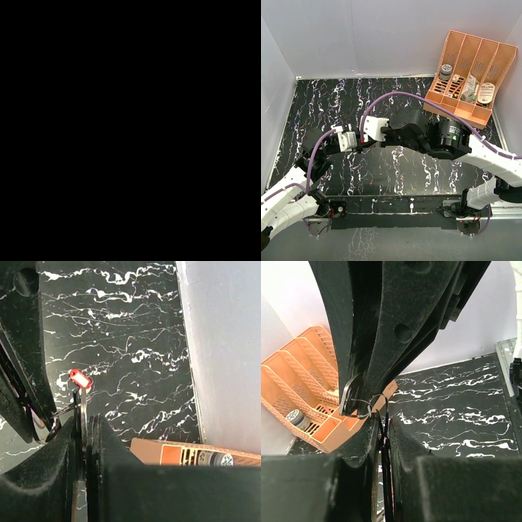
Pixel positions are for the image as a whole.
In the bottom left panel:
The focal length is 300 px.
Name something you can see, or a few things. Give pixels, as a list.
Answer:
- keys (80,379)

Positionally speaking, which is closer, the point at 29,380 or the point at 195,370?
the point at 29,380

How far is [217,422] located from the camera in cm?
82.7

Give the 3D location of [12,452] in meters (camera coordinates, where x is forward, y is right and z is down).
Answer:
(0.474, -0.194, 0.099)

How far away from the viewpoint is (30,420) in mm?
132

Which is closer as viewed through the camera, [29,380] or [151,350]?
[29,380]

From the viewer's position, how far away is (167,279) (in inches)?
28.55

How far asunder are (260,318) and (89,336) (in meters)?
0.382

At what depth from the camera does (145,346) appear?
0.678 m

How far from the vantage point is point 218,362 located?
775 millimetres

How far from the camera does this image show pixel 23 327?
0.320 ft

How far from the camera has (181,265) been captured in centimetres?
75.5

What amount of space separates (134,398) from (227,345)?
274 mm

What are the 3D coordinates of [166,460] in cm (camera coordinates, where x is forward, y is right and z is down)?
(64.9, 7.5, 14.5)

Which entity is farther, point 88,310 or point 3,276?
point 88,310

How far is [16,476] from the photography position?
73 mm

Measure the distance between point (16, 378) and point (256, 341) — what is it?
67.4cm

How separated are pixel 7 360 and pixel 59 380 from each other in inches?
16.56
